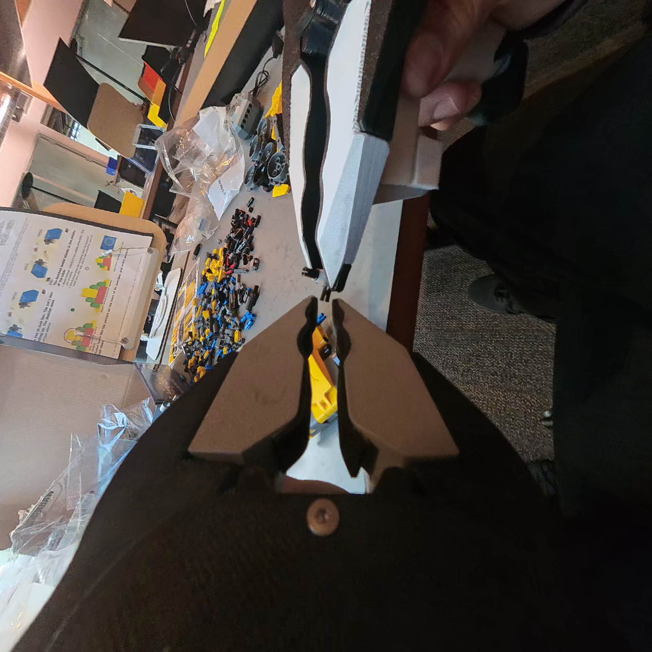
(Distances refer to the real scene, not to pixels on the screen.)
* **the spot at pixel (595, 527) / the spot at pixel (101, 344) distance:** 71.6 centimetres
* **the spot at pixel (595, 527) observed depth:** 19.0 centimetres
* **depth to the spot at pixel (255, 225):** 36.0 centimetres
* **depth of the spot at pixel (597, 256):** 20.6 centimetres
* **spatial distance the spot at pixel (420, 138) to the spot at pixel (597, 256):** 18.7 centimetres
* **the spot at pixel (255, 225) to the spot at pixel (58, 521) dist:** 41.2 centimetres
